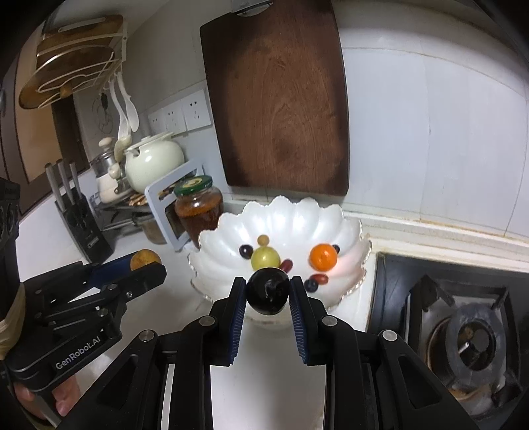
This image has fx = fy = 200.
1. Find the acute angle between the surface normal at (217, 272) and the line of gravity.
Approx. 48°
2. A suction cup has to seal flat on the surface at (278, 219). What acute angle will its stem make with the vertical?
Approx. 50°
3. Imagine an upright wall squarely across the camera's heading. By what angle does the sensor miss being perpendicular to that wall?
Approx. 60°
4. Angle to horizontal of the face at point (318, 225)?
Approx. 51°
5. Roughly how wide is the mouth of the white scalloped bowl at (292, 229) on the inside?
Approx. 0.266 m
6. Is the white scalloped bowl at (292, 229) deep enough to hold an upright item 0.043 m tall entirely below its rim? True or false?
True
